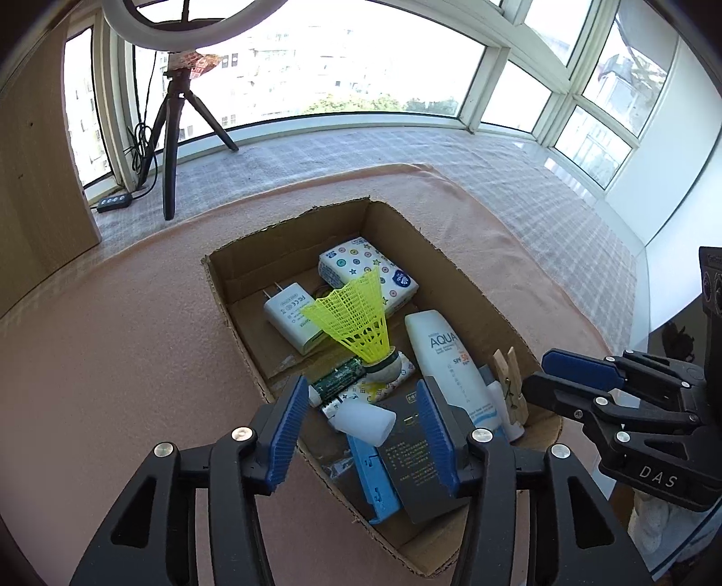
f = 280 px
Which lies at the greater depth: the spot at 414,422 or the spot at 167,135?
the spot at 167,135
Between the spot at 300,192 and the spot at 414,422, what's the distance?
30.5 centimeters
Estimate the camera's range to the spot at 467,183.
46.3 centimeters
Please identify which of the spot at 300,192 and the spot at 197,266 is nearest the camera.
the spot at 197,266
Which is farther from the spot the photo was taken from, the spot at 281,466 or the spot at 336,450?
the spot at 336,450
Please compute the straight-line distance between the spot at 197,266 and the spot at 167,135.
18.3 centimeters
